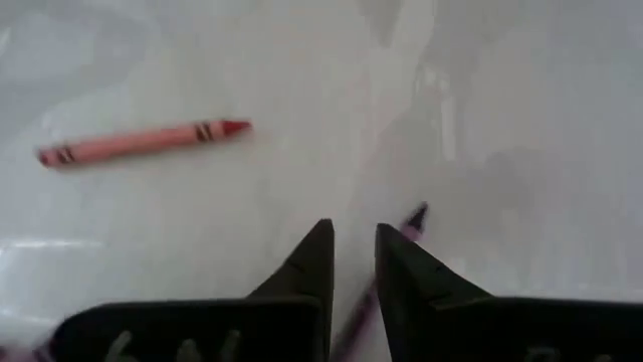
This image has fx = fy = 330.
Input: If the purple crayon at (x=415, y=217) drifted to the left in the image and the red crayon at (x=140, y=143) didn't move, would the two get closer horizontally?
1. yes
2. no
Output: 1
Input: If the red crayon at (x=140, y=143) were shoved to the right across the picture, would it head toward the edge or the middle?
1. the edge
2. the middle
Output: 2
